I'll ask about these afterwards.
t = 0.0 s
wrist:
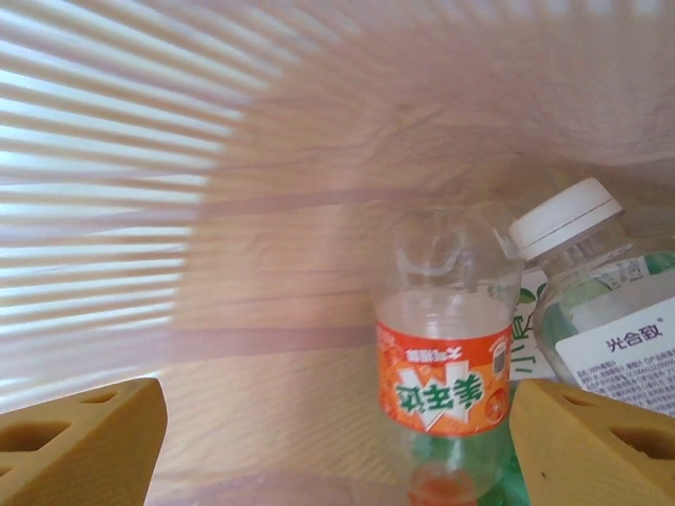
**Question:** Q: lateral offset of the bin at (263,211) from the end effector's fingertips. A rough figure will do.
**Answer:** Left by 1 inch

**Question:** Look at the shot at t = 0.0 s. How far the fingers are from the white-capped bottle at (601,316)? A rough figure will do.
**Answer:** 5 inches

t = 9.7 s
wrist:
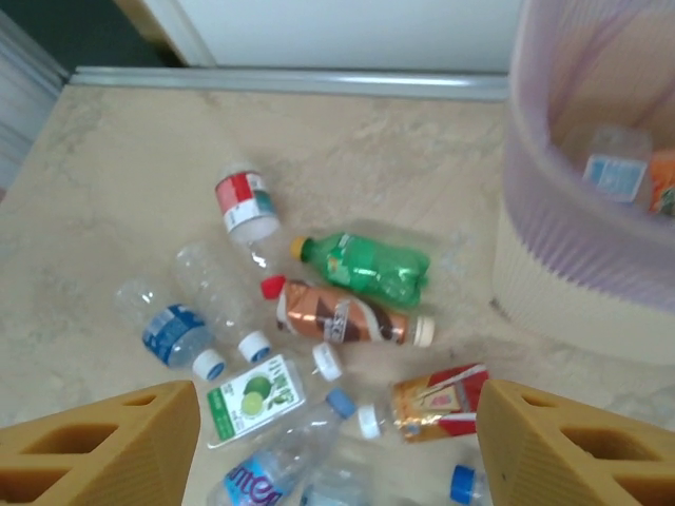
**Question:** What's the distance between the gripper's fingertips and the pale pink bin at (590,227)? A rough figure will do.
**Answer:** 5 inches

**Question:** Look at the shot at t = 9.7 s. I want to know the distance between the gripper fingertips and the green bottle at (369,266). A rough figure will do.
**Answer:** 14 inches

